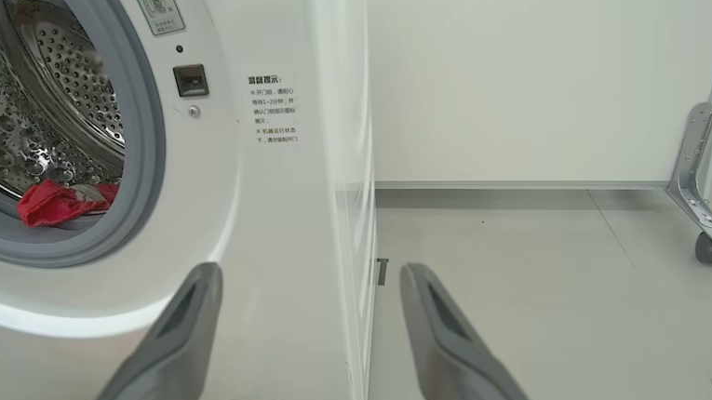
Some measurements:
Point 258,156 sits 0.297 m from the camera.
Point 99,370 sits 0.422 m from the camera.
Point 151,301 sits 0.390 m from the camera.
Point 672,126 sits 0.846 m from the camera.
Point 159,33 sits 0.277 m from the camera.
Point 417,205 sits 1.005 m from the camera.
